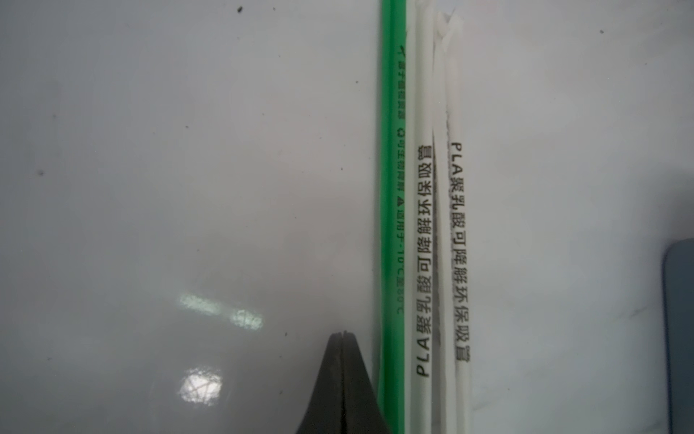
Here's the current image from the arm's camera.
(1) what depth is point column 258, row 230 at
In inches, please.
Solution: 3.8 inches.
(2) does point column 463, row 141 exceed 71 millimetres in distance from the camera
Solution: Yes.
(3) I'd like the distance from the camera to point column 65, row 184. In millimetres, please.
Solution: 86 millimetres.
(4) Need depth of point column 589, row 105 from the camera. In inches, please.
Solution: 5.4 inches.
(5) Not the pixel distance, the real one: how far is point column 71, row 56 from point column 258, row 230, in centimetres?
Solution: 9.3 centimetres.
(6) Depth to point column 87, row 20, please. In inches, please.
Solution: 3.7 inches.
